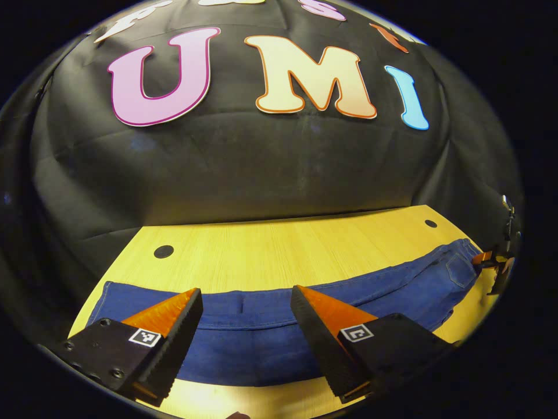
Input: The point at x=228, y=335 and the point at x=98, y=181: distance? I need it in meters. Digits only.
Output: 0.551
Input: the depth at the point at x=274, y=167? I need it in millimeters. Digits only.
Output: 427
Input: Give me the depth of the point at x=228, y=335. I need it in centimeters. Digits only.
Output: 19.9
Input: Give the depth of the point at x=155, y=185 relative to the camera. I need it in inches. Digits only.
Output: 15.6
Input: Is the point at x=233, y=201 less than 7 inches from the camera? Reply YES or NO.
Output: NO
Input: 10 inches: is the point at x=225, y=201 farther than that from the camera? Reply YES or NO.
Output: YES
